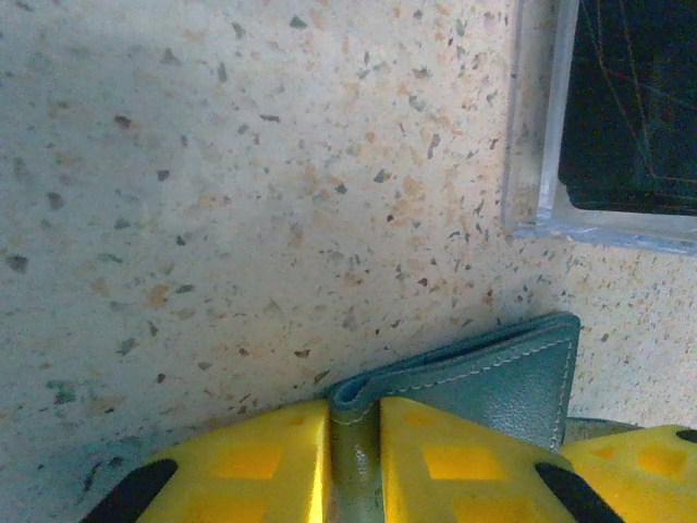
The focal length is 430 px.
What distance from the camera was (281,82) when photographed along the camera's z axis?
0.220ft

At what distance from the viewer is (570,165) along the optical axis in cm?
9.3

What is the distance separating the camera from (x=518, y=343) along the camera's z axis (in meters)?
0.104

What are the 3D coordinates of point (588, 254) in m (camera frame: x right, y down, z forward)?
(0.072, -0.002, 0.126)

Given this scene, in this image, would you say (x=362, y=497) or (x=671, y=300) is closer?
(x=362, y=497)

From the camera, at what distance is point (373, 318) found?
3.55 inches

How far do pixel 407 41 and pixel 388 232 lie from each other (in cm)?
3.5

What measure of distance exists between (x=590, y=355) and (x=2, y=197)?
162mm

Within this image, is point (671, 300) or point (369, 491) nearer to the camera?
point (369, 491)

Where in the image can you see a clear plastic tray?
[534,163]

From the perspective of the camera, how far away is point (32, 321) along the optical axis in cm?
5.9

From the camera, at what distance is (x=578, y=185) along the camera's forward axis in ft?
0.308

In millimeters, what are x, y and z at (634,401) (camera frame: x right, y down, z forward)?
(119, 59, 175)

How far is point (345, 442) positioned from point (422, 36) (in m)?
0.079

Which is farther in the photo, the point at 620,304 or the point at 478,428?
the point at 620,304

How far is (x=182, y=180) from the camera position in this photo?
0.209ft

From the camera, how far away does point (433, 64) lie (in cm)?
8.0

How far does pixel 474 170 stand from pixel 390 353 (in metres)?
0.045
